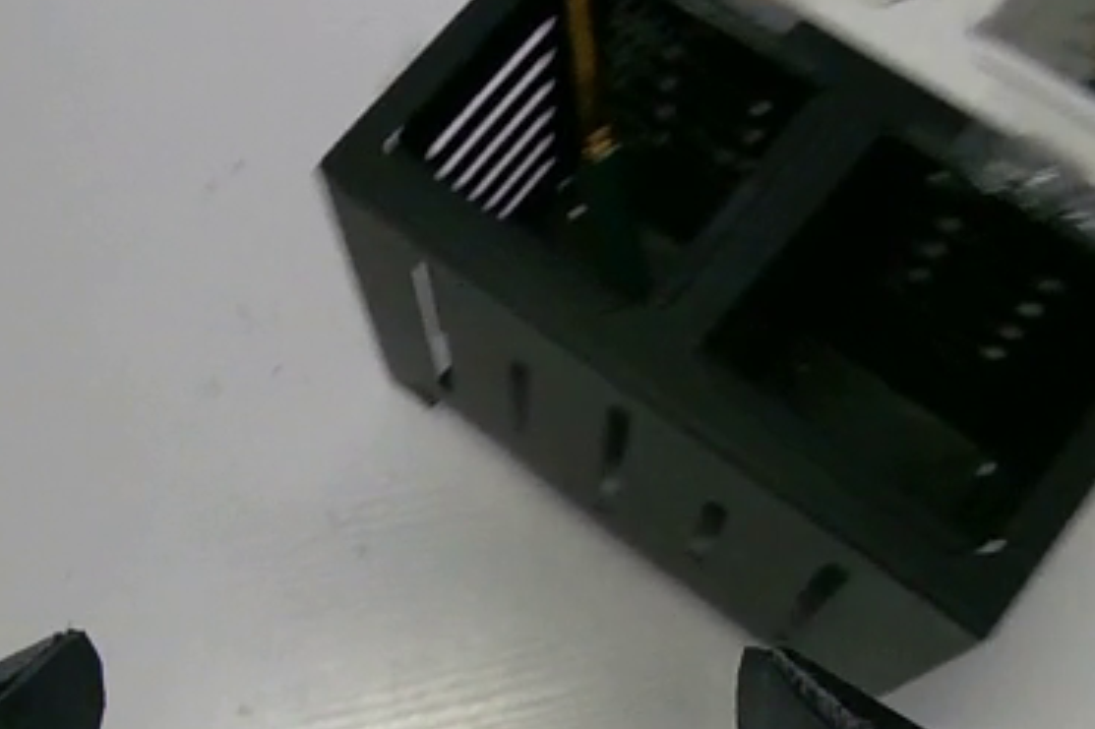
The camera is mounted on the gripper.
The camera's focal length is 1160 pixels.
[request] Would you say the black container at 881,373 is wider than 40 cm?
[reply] nope
